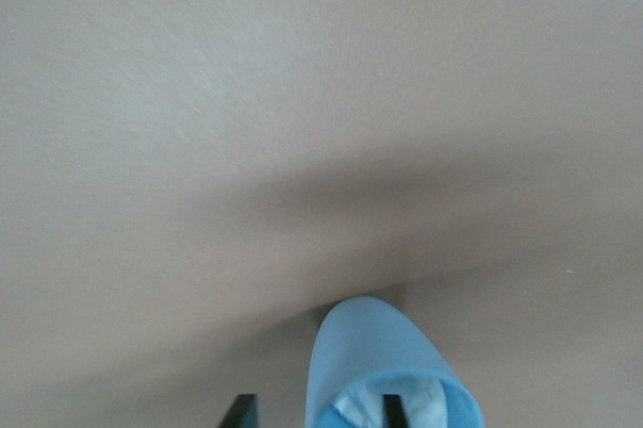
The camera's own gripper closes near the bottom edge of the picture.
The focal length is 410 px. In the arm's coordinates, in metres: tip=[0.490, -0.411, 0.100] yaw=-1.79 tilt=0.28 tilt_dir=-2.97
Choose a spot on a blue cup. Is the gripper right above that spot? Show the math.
Blue cup: pixel (367, 345)
Spot straight below the gripper: (317, 407)
Error right in the picture ≈ 0.025 m
Error up in the picture ≈ 0.013 m
Picture right, in the arm's axes = (cos(yaw), sin(yaw)) = (cos(-1.79), sin(-1.79)) = (-0.217, -0.976)
Picture up, in the arm's axes = (-sin(yaw), cos(yaw)) = (0.976, -0.217)
Move = error right × picture right + error up × picture up = 0.025 × (-0.217, -0.976) + 0.013 × (0.976, -0.217) = (0.007, -0.027) m
Goal = tip + move = (0.490, -0.411) + (0.007, -0.027) = (0.497, -0.438) m
Distance to move = √(0.007² + (-0.027)²) = 0.028 m
Lined up (within 0.02 m)? 0.028 ≥ 0.02, so no
